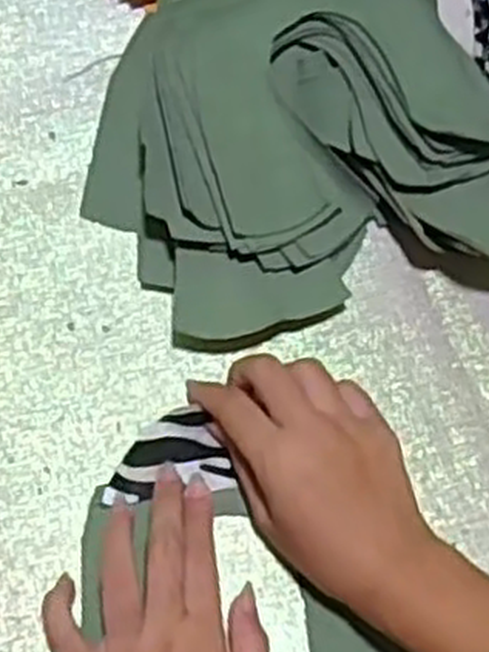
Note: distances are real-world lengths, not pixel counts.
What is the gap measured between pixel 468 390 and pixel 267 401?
11.8cm

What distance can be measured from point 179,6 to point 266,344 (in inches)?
6.97

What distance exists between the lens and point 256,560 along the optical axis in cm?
48.6

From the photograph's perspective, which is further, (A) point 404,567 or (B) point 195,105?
(B) point 195,105

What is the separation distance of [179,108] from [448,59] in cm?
14.9

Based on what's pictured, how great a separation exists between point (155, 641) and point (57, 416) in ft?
0.389

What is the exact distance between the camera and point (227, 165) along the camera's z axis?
491mm

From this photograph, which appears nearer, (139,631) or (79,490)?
(139,631)

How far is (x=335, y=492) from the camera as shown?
443mm

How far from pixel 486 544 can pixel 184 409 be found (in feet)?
0.518

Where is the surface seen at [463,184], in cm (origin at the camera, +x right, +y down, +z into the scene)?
(11.7, -7.6, 54.0)

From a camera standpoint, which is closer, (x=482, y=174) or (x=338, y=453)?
(x=338, y=453)

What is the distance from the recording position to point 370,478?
0.452 m

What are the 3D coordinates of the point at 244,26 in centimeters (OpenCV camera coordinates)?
(0.0, -15.0, 49.5)

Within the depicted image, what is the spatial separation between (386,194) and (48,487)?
0.221 m

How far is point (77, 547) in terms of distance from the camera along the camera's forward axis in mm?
483

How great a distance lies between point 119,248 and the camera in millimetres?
523

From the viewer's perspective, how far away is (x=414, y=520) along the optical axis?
1.499 feet

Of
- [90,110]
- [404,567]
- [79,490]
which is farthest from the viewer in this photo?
[90,110]

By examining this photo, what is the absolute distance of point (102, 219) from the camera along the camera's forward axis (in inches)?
20.74

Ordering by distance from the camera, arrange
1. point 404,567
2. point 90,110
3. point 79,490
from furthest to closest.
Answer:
point 90,110
point 79,490
point 404,567

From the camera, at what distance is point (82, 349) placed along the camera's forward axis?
20.04 inches

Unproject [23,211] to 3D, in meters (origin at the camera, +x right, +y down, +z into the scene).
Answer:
(-0.117, -0.060, 0.526)
